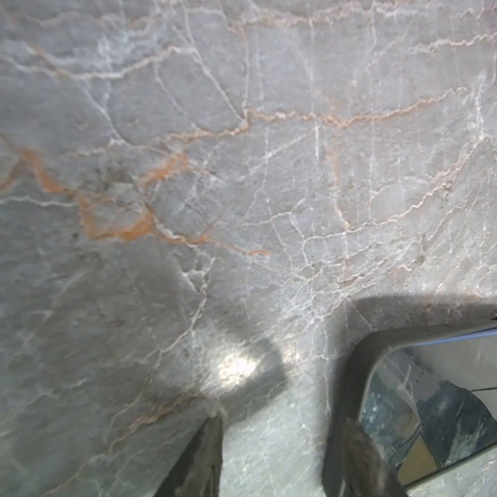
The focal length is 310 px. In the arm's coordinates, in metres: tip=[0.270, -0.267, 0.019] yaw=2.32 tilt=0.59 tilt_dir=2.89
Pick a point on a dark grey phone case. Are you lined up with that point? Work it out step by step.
Dark grey phone case: at (355, 366)
Spot straight below the gripper: (256, 409)
Gap right in the image ≈ 0.038 m
Gap up in the image ≈ 0.008 m
Image right, in the arm's axes = (cos(yaw), sin(yaw)) = (cos(2.32), sin(2.32)) = (-0.681, 0.732)
Image up, in the arm's axes = (-sin(yaw), cos(yaw)) = (-0.732, -0.681)
Move = gap right · image right + gap up · image up = 0.038 · (-0.681, 0.732) + 0.008 · (-0.732, -0.681) = (-0.032, 0.022) m
New position = tip + move = (0.270, -0.267) + (-0.032, 0.022) = (0.238, -0.245) m
Length of the move = √((-0.032)² + 0.022²) = 0.039 m
Lined up (within 0.02 m)? 0.039 ≥ 0.02, so no
